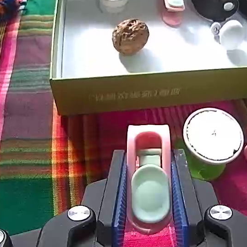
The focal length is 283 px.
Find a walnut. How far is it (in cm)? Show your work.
Location: (130, 36)
Opposite edges: (111, 37), (148, 37)
Apparent size = 148 - 111 = 37 px
Physical size ≈ 2.8 cm
Distance = focal length · physical size / apparent size = 283 · 2.8 / 37 = 21.4 cm
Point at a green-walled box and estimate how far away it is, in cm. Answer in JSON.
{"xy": [194, 91], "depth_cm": 18.6}
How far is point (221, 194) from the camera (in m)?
0.156
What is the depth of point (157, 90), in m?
0.178
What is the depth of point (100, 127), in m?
0.180
